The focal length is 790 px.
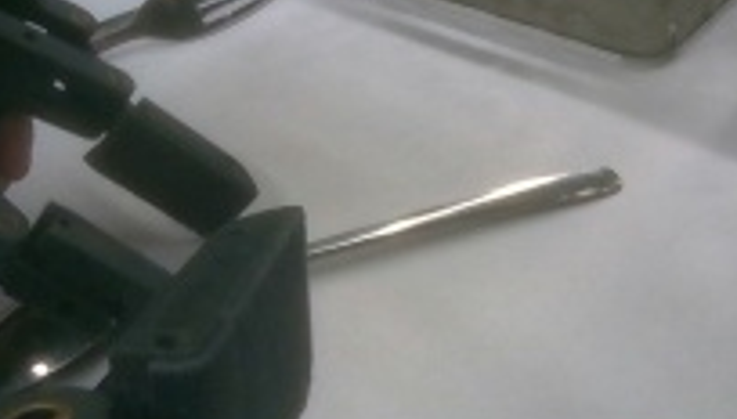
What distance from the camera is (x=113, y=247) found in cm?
17.9

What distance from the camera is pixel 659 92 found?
0.239 meters

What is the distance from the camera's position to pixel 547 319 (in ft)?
0.612

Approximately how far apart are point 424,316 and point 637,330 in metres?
0.052

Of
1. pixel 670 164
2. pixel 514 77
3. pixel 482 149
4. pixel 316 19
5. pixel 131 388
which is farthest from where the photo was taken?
pixel 316 19

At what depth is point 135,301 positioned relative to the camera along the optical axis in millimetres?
179

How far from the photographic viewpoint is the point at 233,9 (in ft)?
1.126

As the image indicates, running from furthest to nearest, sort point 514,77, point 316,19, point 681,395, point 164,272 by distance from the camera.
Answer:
point 316,19
point 514,77
point 164,272
point 681,395

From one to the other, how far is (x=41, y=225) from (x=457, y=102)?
137 mm

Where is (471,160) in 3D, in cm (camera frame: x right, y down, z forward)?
(3.2, -1.5, 23.7)

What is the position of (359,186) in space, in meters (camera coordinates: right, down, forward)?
(-0.002, -0.007, 0.240)

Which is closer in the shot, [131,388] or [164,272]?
[131,388]

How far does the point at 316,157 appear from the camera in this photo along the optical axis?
255 millimetres

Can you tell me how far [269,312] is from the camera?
0.281 feet

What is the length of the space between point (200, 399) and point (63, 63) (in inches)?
6.39

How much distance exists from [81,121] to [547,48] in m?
0.152

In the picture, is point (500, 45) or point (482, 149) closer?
point (482, 149)

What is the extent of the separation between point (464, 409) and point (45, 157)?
188 mm

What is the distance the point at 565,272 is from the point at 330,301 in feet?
0.201

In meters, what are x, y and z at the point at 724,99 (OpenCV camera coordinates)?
(0.109, -0.034, 0.229)

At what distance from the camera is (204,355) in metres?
0.070

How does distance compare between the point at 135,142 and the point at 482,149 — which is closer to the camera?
the point at 135,142

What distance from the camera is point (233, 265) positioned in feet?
0.285
